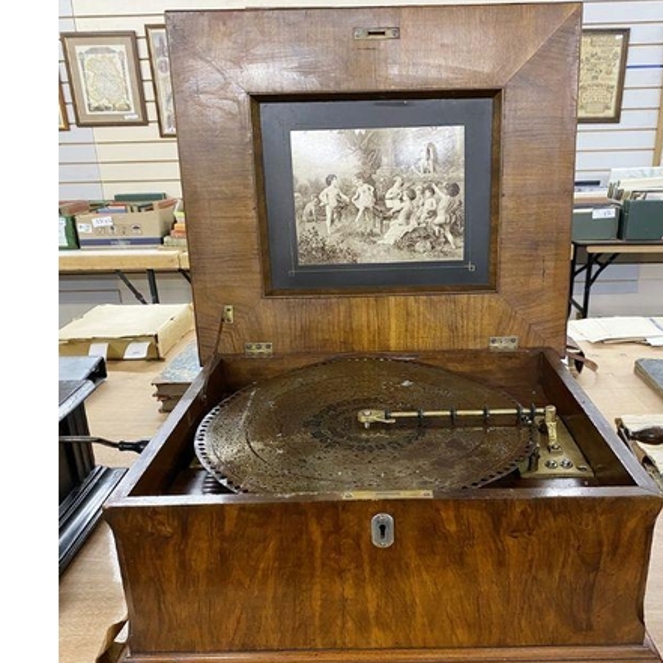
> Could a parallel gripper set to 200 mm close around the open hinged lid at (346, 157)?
no
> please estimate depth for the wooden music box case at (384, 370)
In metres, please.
1.240 m
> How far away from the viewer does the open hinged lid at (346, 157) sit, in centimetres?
124.8 cm
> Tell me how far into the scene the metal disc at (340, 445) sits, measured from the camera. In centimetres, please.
106.9 cm
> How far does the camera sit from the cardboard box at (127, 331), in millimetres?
1677 mm
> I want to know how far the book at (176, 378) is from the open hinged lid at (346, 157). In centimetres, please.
40.8 cm
